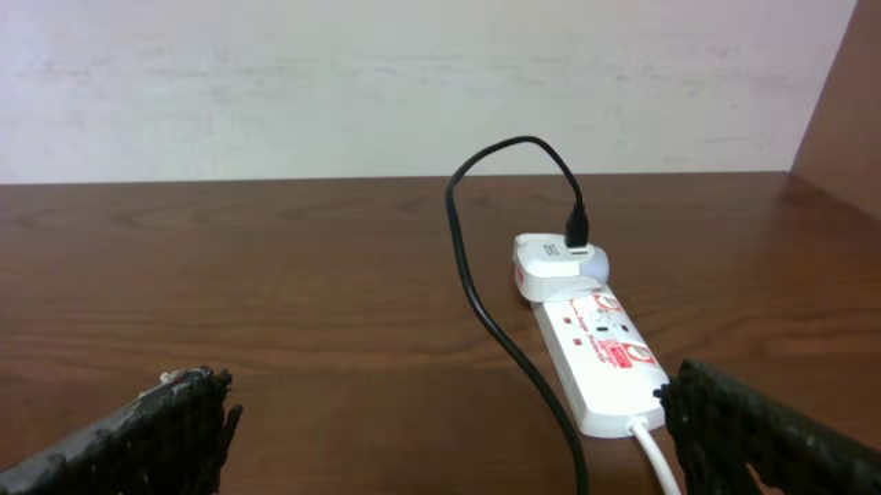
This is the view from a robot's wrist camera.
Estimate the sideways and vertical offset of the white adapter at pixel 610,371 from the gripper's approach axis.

right by 0.11 m / down by 0.12 m

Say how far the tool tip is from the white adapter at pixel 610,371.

0.23 m

